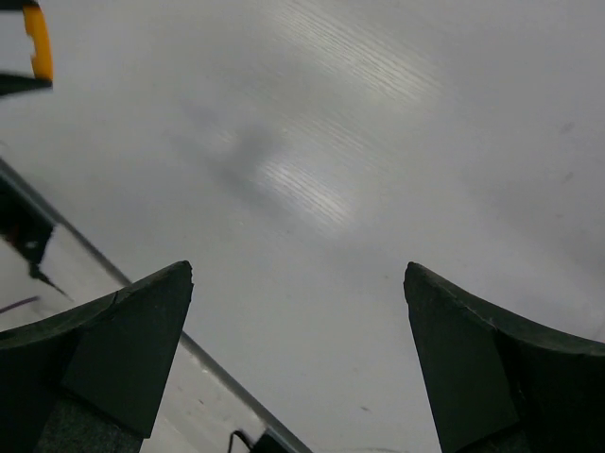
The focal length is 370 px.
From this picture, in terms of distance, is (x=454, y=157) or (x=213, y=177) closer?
(x=454, y=157)

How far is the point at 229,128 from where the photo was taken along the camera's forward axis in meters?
0.386

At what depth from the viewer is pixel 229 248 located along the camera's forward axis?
410 mm

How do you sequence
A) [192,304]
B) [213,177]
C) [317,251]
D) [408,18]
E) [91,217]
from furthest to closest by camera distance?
[91,217], [192,304], [213,177], [317,251], [408,18]

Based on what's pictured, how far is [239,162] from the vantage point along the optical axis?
38.8 cm

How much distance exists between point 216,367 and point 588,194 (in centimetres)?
41.2

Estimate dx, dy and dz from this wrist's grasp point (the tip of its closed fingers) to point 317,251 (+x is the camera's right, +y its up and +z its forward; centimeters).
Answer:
(1.2, -0.8, 21.7)

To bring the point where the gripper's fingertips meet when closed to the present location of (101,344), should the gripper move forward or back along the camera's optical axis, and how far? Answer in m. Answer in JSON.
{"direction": "back", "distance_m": 0.063}

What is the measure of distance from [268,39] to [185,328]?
34.3cm

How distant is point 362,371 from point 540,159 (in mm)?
246

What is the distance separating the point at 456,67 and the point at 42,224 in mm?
568

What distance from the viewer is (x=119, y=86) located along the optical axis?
44.0 centimetres

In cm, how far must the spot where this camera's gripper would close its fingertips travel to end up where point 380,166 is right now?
20.4

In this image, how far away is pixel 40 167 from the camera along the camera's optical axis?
1.728 ft

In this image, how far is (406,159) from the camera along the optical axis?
318 millimetres

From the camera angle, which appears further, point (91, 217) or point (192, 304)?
point (91, 217)

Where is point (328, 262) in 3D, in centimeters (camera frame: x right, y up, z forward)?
(1.8, -3.7, 36.3)

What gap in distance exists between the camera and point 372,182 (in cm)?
33.3

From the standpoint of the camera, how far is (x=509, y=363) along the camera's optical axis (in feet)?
0.230

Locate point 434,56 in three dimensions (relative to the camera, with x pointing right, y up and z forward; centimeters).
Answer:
(10.0, 13.6, 29.7)

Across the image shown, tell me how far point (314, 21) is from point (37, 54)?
0.712 feet

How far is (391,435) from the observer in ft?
1.196

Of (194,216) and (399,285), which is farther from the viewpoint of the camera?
(194,216)

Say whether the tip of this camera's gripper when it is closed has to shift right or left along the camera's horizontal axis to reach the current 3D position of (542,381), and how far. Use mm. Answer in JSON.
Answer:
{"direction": "right", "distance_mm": 43}

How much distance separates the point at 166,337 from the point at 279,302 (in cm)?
27.3

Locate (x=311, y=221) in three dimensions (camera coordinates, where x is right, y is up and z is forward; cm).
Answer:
(0.1, 0.3, 36.4)

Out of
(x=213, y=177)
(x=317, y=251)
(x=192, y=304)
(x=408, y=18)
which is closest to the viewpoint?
(x=408, y=18)
